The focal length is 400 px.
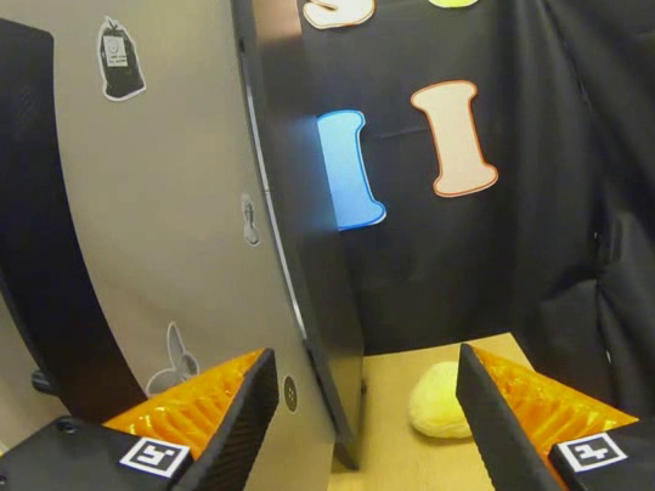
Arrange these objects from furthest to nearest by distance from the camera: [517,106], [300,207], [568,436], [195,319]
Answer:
[517,106], [300,207], [195,319], [568,436]

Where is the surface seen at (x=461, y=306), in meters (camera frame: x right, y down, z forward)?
(0.298, 0.165, 0.837)

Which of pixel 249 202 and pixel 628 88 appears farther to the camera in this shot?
pixel 628 88

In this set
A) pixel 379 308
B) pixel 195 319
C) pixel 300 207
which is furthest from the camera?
pixel 379 308

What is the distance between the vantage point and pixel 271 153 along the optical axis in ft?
1.121

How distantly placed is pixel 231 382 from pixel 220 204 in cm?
16.7

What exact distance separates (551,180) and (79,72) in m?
0.813

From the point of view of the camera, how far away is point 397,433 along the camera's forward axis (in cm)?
54.0

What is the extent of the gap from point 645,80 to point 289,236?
66.4 centimetres

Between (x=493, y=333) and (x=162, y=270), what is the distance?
2.756 feet

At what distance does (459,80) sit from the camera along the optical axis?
0.719 metres

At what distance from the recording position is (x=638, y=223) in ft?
1.863

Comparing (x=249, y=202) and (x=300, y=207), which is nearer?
(x=249, y=202)

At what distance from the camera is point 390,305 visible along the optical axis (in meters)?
0.857

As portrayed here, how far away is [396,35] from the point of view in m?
0.716

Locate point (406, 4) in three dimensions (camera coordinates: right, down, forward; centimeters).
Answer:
(16.7, -60.3, 69.2)

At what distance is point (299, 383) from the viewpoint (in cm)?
35.4

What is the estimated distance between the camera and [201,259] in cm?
22.8

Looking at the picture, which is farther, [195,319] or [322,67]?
[322,67]

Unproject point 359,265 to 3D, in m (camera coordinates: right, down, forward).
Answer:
(0.068, 0.050, 0.843)

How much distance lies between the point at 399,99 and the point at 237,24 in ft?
1.710

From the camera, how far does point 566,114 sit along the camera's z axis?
0.641 m

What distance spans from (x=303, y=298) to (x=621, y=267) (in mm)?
634
